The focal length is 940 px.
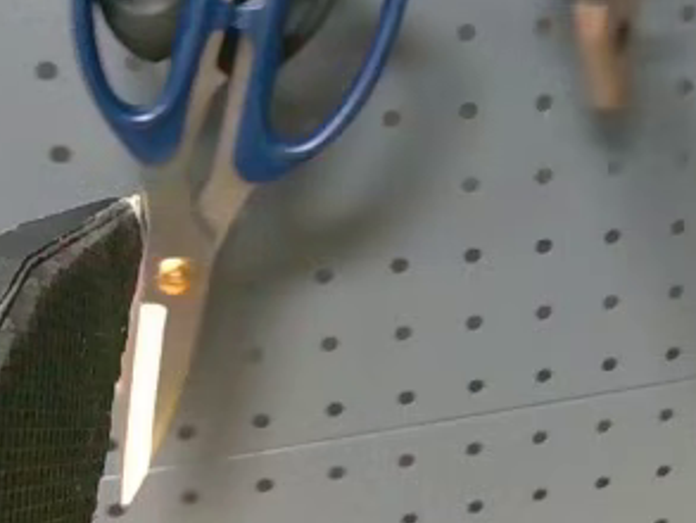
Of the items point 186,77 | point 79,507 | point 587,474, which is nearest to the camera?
point 79,507

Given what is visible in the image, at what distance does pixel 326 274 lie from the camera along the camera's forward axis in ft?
0.978

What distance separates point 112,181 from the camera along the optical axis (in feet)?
0.898

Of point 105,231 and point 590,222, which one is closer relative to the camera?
point 105,231

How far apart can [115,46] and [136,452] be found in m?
0.115

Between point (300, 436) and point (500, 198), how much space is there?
0.104m

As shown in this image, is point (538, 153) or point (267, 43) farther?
point (538, 153)

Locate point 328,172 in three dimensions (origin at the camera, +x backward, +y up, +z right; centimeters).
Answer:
(-28.4, 2.8, -0.6)

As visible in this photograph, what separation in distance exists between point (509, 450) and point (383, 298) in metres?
0.079

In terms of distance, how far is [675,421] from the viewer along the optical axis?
13.63 inches

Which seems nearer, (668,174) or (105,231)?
(105,231)

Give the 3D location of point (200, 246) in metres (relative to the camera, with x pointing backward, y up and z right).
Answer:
(-0.249, 0.005, -0.039)

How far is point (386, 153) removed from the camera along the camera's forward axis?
0.932 ft

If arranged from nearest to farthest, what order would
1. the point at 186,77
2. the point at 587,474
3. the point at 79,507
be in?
the point at 79,507
the point at 186,77
the point at 587,474

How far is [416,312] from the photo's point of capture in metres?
0.309

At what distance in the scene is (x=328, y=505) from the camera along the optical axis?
33.5 centimetres

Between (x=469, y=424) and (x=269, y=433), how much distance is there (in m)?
0.069

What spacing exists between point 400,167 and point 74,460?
0.691 ft

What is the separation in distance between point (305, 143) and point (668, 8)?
0.128 m

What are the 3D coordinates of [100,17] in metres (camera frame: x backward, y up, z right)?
(-0.245, 0.065, -0.066)

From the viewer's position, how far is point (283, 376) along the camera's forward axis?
12.26 inches

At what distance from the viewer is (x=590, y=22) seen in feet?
0.882

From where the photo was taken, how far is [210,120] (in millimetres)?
234
